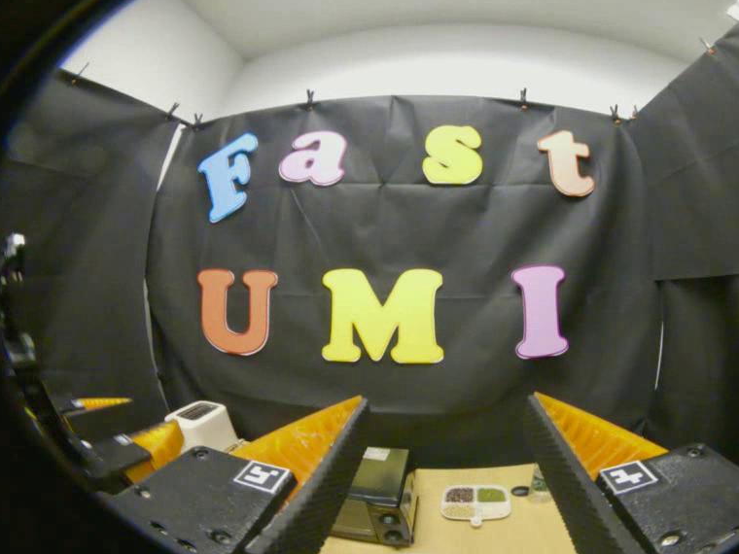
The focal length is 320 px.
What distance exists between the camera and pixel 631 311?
0.709 m

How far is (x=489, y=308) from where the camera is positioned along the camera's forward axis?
2.788 ft

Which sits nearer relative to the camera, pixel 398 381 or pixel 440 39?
pixel 398 381

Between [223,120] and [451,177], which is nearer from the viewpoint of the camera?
[451,177]

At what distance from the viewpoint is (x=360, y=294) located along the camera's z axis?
3.070ft

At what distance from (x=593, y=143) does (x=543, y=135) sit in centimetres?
20.7

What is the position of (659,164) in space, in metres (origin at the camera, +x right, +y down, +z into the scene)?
(0.932, -0.444, 0.623)

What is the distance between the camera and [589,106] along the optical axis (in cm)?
85.0

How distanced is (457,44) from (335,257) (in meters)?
1.274

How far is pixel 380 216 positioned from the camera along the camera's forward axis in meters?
0.967

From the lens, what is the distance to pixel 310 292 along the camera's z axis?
0.952 meters

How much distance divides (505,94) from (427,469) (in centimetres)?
152.0

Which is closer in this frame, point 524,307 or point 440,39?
point 524,307

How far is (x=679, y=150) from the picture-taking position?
511 millimetres

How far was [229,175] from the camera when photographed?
1.048 m

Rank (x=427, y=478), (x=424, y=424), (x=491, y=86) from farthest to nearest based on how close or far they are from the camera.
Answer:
(x=491, y=86), (x=424, y=424), (x=427, y=478)

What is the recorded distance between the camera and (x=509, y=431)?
762 millimetres

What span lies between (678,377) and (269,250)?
4.547 feet

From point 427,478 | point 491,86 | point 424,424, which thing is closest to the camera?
point 427,478

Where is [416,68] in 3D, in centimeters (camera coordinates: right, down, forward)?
(13.0, -100.7, 103.4)

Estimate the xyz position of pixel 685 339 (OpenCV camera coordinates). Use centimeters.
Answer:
(89.3, 22.4, 52.9)

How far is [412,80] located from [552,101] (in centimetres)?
58.3

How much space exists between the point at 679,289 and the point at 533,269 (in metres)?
0.498
